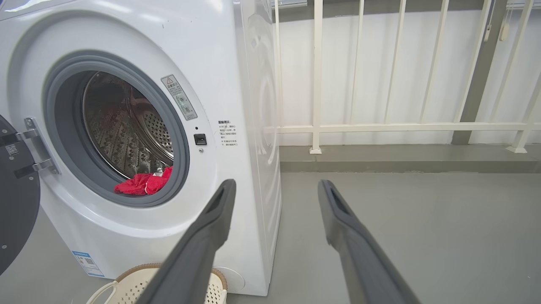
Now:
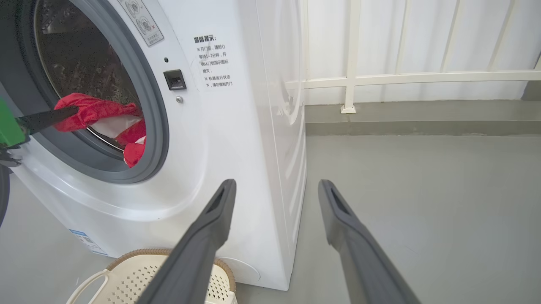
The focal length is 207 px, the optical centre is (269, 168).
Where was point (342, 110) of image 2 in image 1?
[310, 151]
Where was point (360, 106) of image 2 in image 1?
[325, 148]
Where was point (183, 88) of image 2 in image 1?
[205, 144]
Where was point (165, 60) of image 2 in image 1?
[196, 128]
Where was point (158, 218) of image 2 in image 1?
[166, 234]
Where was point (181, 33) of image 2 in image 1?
[210, 116]
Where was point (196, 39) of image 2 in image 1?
[219, 121]
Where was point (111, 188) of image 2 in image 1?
[128, 211]
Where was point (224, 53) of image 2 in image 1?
[234, 129]
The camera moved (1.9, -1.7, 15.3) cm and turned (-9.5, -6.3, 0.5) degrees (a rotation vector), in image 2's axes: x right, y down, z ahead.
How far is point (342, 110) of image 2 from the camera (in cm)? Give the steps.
Same point in image 1: (310, 151)
Lens distortion: small
Without the rotation = (310, 151) rotated by (9.5, 6.3, -0.5) degrees = (336, 114)
Disparity in x = 336 − 342 = -6 px, too small to triangulate
Depth ≈ 107.5 cm
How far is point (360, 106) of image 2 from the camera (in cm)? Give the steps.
Same point in image 1: (325, 148)
Lens distortion: small
Without the rotation = (325, 148) rotated by (9.5, 6.3, -0.5) degrees = (352, 110)
Disparity in x = 352 − 360 = -8 px, too small to triangulate
Depth ≈ 112.4 cm
